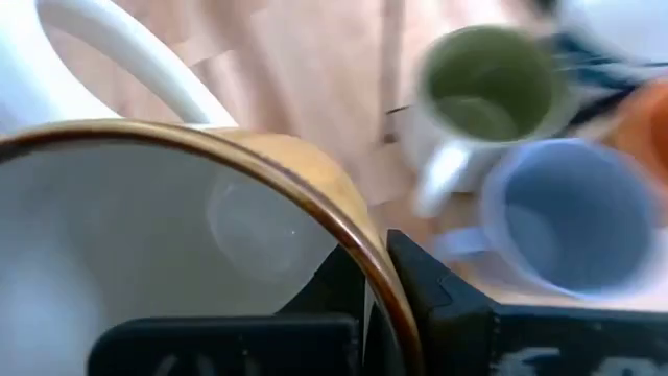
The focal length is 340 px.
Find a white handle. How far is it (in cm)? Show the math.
Location: (446, 166)
Opposite edges: (424, 171), (453, 188)
Apparent span = √((453 − 424)² + (188 − 171)²) = 34 px
Real span ≈ 2.1 cm
Distance from the camera = focal length × real span / apparent span = 340 × 2.1 / 34 = 21.0 cm
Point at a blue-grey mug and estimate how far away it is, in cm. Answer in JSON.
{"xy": [562, 229], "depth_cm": 23.8}
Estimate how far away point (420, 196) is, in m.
0.22
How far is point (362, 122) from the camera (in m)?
0.37
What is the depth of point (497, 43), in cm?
23.2
